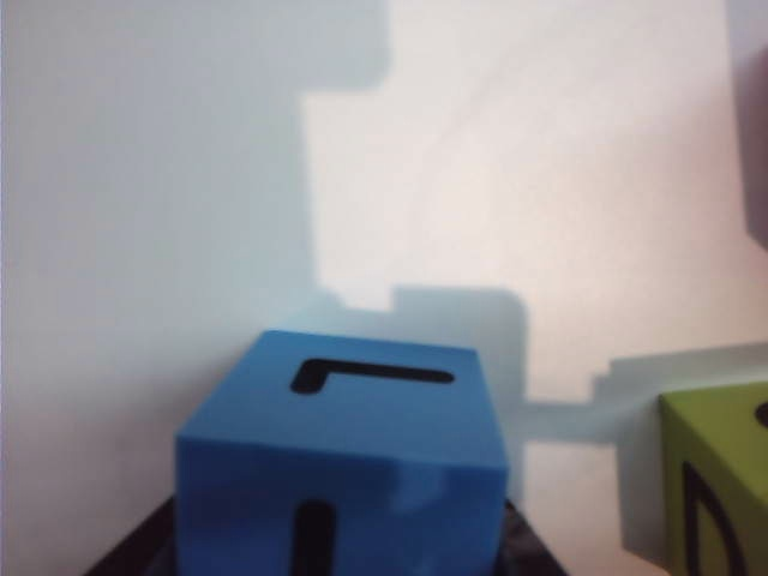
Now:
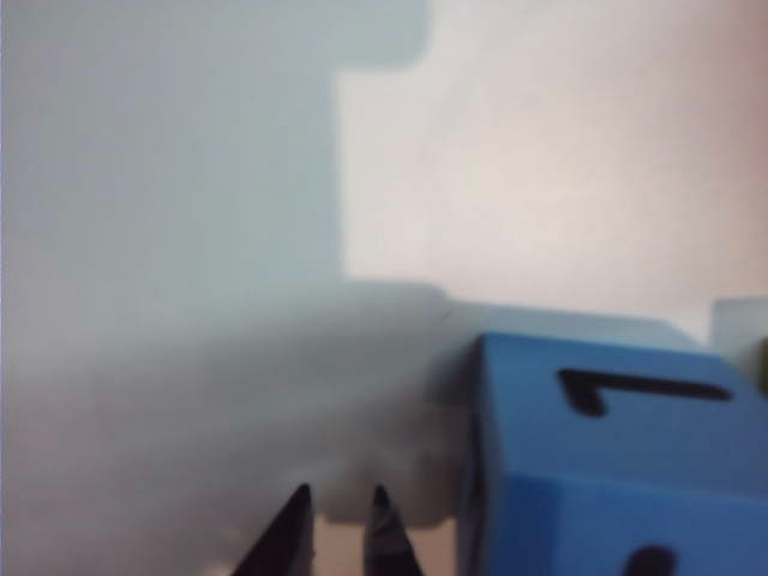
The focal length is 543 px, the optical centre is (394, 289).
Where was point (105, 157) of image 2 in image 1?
[136, 239]
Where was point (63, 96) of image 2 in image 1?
[100, 183]
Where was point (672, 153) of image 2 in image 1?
[650, 253]
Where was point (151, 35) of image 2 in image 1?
[189, 134]
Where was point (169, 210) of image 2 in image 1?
[195, 288]
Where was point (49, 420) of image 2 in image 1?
[60, 483]
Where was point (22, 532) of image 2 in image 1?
out of view
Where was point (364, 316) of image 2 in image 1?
hidden
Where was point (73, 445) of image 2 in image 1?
[82, 507]
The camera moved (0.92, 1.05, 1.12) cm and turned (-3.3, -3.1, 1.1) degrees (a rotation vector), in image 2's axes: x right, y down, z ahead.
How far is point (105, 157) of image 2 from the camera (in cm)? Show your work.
Match in image 1: (136, 239)
Lens distortion: small
With the camera's turn undone = (136, 239) rotated by (3.3, 3.1, -1.1) degrees = (168, 213)
Disparity in x = 168 − 105 = 63 px
Pixels from centre = 168 − 394 = -226 px
Depth = (focal length × move right − pixels from centre × move ahead) / disparity = (543 × 0.92 − (-226) × 1.12) / 63 = (499.56 − (-253.12)) / 63 = 752.68 / 63 = 11.9 cm
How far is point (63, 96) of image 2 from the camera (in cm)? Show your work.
Match in image 1: (100, 183)
Lens distortion: small
With the camera's turn undone = (100, 183) rotated by (3.3, 3.1, -1.1) degrees = (131, 159)
Disparity in x = 131 − 63 = 68 px
Pixels from centre = 131 − 394 = -263 px
Depth = (focal length × move right − pixels from centre × move ahead) / disparity = (543 × 0.92 − (-263) × 1.12) / 68 = (499.56 − (-294.56)) / 68 = 794.12 / 68 = 11.7 cm
